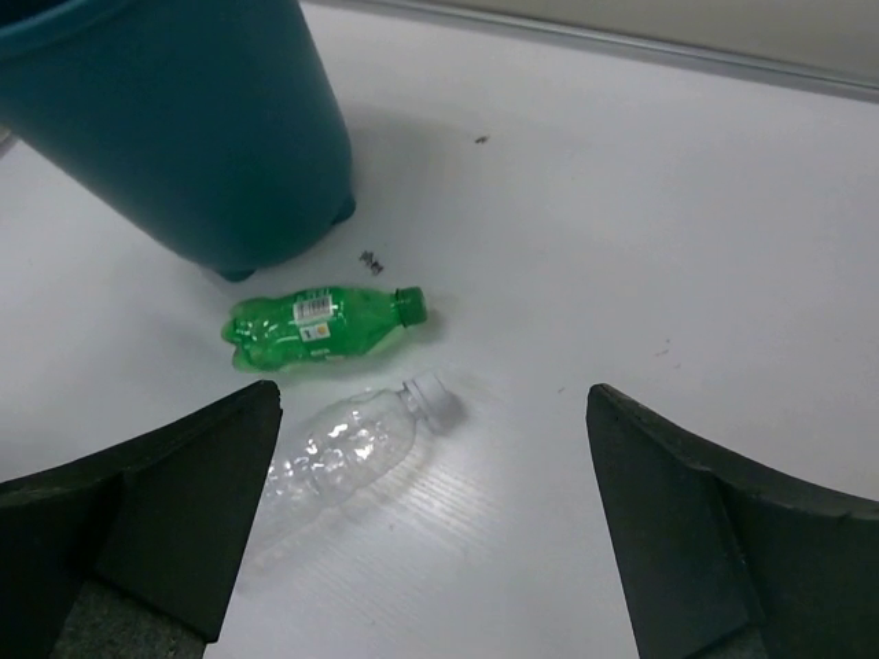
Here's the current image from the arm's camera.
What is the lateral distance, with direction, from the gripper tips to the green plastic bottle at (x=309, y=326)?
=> left by 10.3cm
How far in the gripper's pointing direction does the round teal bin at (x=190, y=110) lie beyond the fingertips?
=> approximately 23.2cm
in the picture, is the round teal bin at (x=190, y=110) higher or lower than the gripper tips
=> higher
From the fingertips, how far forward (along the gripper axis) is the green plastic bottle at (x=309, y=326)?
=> approximately 18.1cm
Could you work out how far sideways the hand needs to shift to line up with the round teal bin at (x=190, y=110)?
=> left by 15.8cm
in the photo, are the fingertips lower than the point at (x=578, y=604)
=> no
